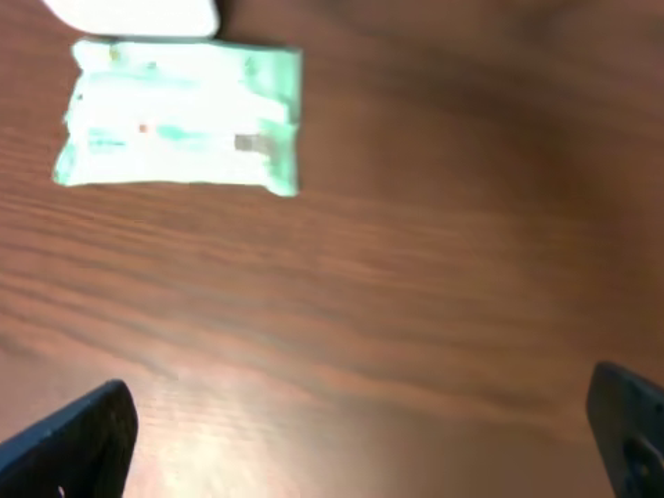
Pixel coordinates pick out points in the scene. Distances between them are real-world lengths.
**How far is the point at column 422, row 241 to the point at column 89, row 353?**
22.0 centimetres.

**What is the depth value of the point at column 458, row 186?**
29.1 centimetres.

**What is the depth value of the point at column 215, row 220?**
28.5 centimetres.

**what depth is the point at column 151, row 404 at**
28.3 centimetres.

**How far away does the point at column 187, row 342 sit from the point where this was shot?**
28.4 centimetres.

**Estimate the distance between the camera and the point at column 89, row 353.**
28.1 centimetres.

**Estimate how far from the lens the point at column 125, row 280 is.**
28.2 centimetres.

